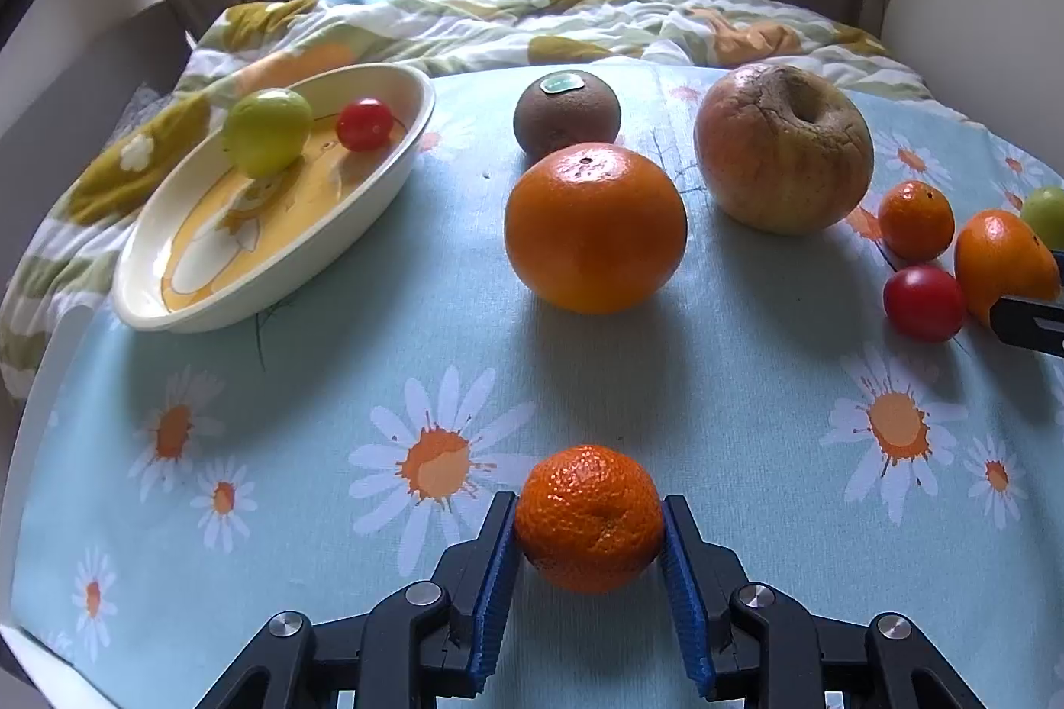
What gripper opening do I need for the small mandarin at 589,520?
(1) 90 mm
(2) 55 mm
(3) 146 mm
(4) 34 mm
4
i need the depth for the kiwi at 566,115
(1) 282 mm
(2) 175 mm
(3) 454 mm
2
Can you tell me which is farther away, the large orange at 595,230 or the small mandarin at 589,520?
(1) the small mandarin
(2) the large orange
2
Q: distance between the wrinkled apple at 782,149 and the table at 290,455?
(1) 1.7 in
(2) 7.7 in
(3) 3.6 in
2
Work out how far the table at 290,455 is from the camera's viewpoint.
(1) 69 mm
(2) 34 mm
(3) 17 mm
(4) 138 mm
4
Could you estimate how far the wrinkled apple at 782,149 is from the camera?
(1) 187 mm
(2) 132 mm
2
